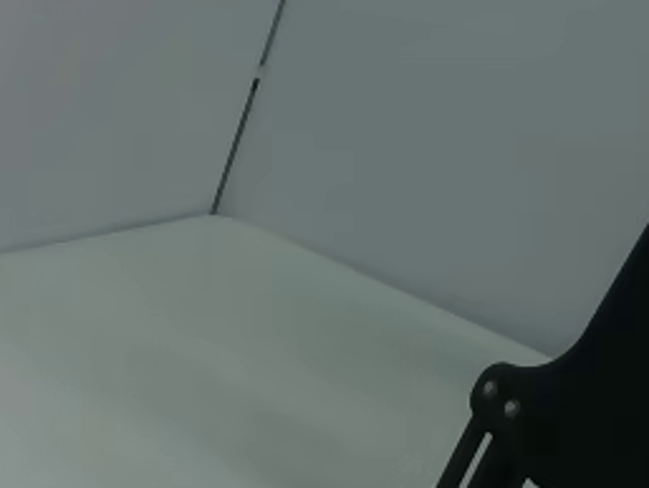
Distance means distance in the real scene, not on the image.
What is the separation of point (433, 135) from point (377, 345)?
140mm

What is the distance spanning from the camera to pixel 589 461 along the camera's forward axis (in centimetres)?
38.2

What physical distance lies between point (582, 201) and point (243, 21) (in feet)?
0.655

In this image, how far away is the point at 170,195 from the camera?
32.67 inches

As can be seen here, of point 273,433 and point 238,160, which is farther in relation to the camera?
point 238,160

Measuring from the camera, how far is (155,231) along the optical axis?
32.55 inches

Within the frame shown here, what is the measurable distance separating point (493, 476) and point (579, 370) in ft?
0.147

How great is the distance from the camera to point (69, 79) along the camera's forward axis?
0.689 metres

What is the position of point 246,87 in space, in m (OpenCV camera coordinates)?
(-0.043, -0.086, 0.853)

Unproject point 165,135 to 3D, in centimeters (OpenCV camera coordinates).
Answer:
(-8.1, -5.6, 79.3)

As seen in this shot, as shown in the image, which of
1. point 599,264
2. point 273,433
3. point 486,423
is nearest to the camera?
point 486,423

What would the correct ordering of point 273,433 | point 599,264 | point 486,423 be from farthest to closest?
point 599,264 > point 273,433 > point 486,423

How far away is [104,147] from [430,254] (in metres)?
0.209

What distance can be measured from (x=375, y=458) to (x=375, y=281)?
25.4 cm

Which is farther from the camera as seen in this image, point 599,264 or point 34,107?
point 599,264

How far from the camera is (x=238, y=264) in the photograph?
82.1 cm

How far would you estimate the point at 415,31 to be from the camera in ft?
2.770

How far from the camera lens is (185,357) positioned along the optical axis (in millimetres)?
666

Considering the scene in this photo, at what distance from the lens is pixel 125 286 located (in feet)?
2.385

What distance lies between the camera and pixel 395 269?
0.870 meters

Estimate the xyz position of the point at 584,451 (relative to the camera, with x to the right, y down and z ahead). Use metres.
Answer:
(0.064, 0.051, 0.383)

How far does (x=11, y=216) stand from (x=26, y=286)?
3.6 centimetres
